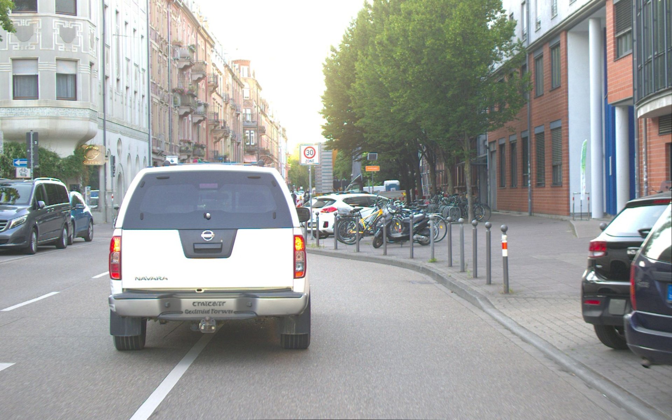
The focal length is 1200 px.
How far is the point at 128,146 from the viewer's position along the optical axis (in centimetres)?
6331

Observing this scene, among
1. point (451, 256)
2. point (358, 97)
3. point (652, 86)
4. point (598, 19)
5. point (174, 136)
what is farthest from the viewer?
point (174, 136)

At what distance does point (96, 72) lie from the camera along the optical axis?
171 feet

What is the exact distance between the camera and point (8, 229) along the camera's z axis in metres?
28.7

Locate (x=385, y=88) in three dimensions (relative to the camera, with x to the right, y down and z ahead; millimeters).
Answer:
(2292, -5162, 53211)

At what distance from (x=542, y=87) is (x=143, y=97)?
98.6 feet

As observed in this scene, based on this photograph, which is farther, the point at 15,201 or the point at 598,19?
the point at 598,19

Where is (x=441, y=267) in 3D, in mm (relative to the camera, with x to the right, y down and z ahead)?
(2080, 1198, 23213)

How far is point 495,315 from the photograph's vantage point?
15.3 m

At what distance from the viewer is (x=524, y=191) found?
188 ft

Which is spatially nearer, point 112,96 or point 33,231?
point 33,231

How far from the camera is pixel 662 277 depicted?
8.04 meters

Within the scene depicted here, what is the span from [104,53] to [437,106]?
16.8 m

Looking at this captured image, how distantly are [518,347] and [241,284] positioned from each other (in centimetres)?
325

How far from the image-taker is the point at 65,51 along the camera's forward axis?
51.0m

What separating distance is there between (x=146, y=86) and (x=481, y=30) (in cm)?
3095

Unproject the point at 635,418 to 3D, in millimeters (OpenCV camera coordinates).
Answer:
(2076, 1459, 8266)

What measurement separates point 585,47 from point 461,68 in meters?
4.71

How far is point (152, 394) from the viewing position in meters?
9.02

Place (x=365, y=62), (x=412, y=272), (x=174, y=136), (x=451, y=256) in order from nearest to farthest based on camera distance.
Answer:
1. (x=412, y=272)
2. (x=451, y=256)
3. (x=365, y=62)
4. (x=174, y=136)

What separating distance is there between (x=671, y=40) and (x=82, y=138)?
1191 inches

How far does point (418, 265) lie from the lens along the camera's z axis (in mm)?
24831

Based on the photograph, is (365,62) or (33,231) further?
(365,62)
